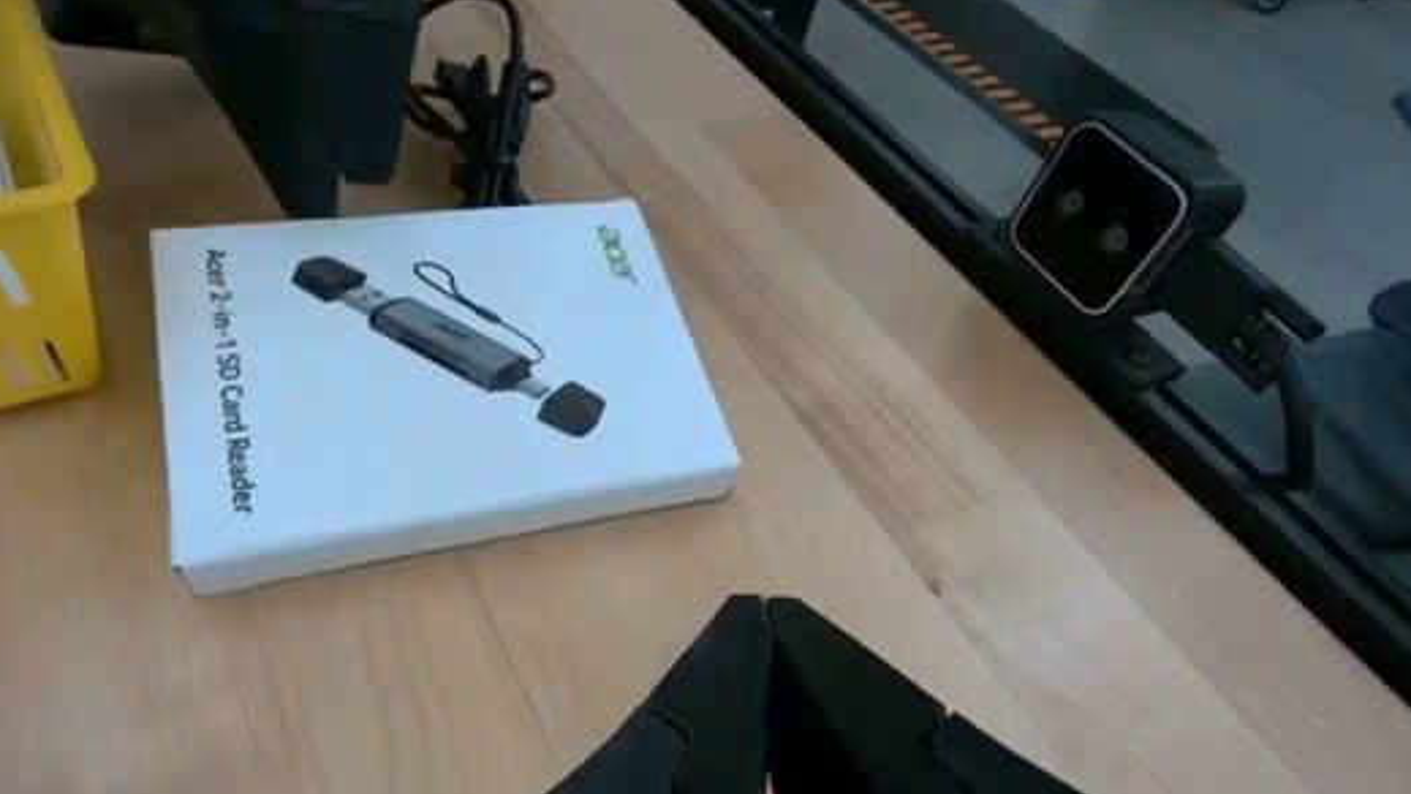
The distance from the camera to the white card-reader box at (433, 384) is 19 cm.
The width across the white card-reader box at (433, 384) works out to 12 cm.
